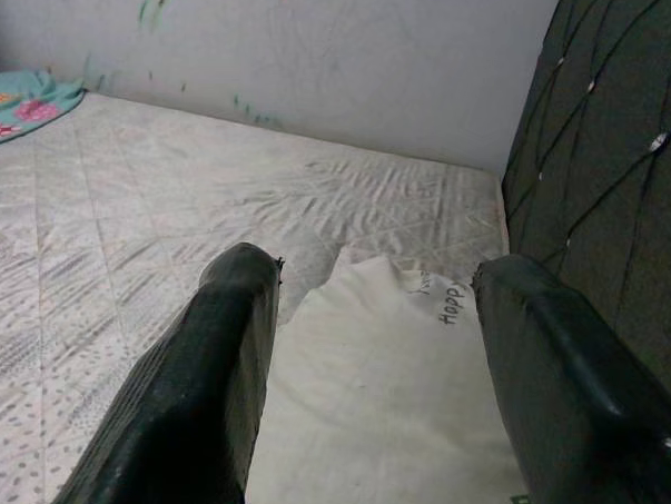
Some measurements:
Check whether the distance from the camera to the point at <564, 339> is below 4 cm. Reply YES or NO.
NO

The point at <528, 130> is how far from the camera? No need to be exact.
About 101 cm from the camera.

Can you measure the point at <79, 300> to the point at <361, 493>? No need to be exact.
About 54 cm apart.

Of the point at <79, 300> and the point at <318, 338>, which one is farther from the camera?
The point at <79, 300> is deeper.

